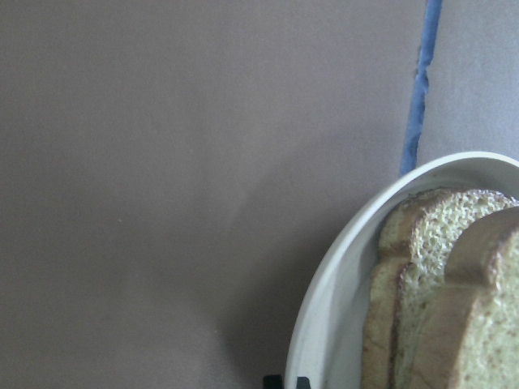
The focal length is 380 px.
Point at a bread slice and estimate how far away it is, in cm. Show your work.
Position in the image: (420, 231)
Endpoints: (362, 357), (466, 190)
Apparent size = sqrt((466 - 362)^2 + (357 - 190)^2) = 197 px
Physical size ≈ 8.9 cm
Distance = focal length * physical size / apparent size = 380 * 8.9 / 197 = 17.2 cm
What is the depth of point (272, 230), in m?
0.181
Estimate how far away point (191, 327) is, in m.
0.170
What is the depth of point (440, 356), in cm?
13.4
